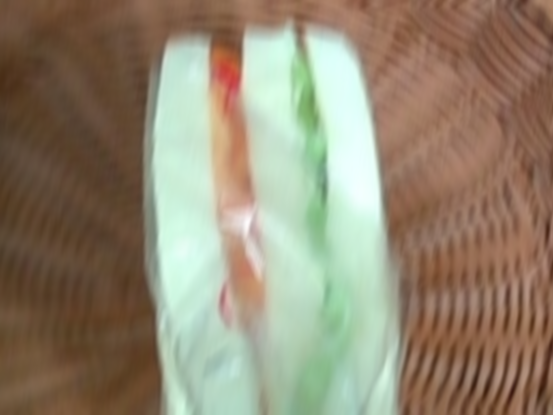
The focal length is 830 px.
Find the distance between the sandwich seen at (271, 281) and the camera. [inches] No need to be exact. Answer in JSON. {"value_in": 6}
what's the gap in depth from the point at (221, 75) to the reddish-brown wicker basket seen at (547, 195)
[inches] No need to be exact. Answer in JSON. {"value_in": 4}
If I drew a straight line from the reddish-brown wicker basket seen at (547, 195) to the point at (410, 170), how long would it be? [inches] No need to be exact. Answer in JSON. {"value_in": 2}
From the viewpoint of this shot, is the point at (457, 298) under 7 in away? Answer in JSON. {"value": false}
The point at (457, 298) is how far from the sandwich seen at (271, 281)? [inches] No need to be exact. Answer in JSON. {"value_in": 6}
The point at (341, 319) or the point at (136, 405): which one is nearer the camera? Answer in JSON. {"value": "point at (341, 319)"}
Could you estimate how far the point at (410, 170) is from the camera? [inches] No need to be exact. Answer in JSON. {"value_in": 11}
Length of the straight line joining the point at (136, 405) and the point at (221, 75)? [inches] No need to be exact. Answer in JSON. {"value_in": 7}
